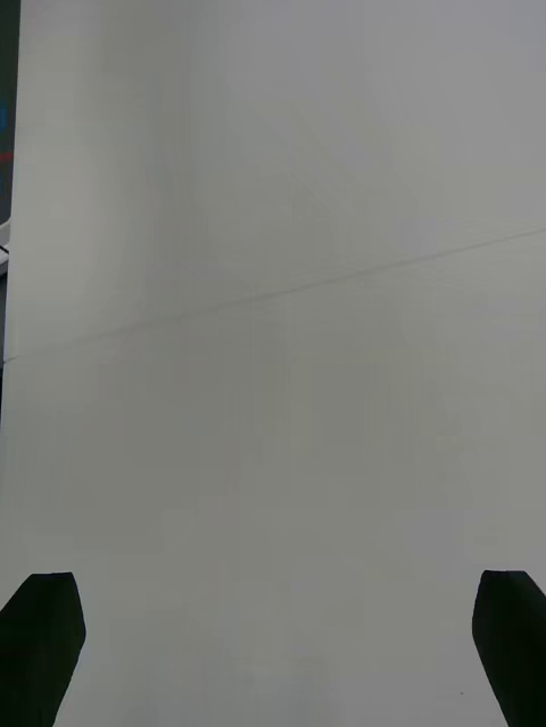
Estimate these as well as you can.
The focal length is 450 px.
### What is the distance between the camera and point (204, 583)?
31.4 centimeters

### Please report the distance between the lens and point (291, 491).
31.2 centimeters

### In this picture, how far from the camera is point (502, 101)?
33.5 centimeters

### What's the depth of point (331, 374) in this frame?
32.3 centimeters

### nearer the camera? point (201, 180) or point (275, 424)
Point (275, 424)

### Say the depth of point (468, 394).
29.3 centimeters

